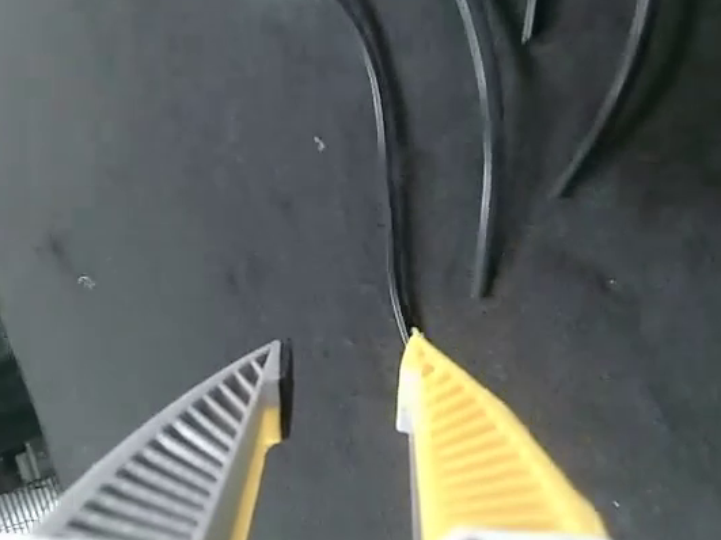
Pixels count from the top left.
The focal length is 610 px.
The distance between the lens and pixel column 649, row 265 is 16.2cm.
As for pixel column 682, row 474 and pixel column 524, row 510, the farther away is pixel column 682, row 474.
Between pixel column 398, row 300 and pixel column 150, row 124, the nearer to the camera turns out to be pixel column 398, row 300.
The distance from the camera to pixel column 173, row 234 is 30.6cm.
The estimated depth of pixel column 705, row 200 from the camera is 15.0cm.
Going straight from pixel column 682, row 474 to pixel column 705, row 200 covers 7.4cm.
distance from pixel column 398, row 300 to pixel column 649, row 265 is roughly 8.4cm
